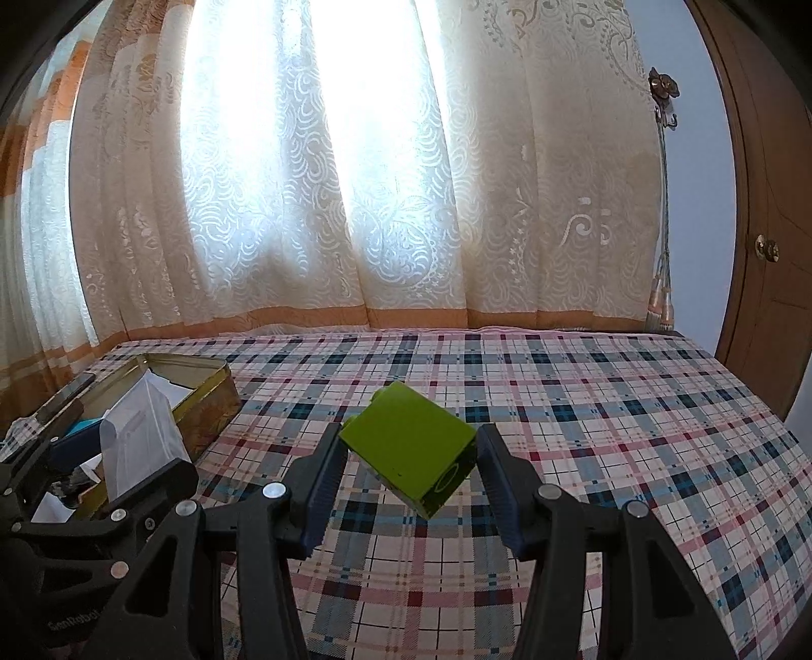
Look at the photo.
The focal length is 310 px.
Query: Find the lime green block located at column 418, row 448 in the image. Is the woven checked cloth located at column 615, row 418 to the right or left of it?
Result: right
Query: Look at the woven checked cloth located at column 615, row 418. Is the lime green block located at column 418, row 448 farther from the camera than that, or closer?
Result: closer
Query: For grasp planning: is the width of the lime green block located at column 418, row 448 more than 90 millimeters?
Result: no
